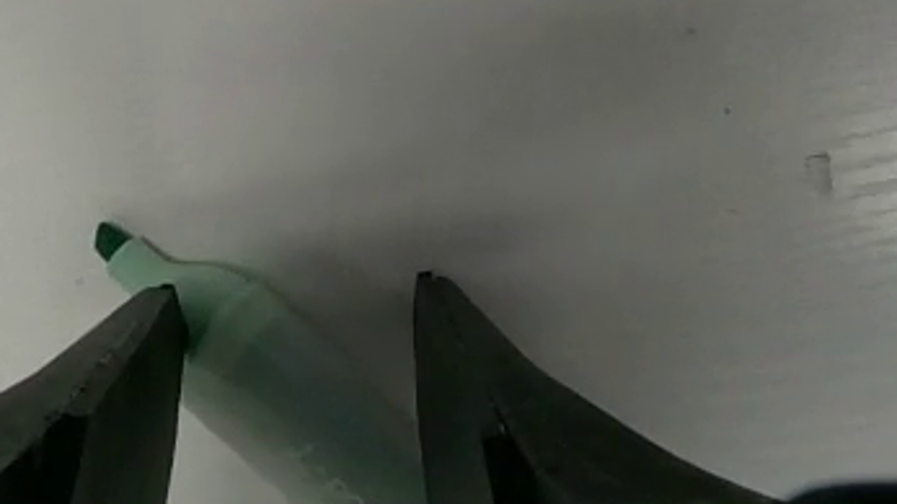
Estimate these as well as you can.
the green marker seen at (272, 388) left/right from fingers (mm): 4 to the left
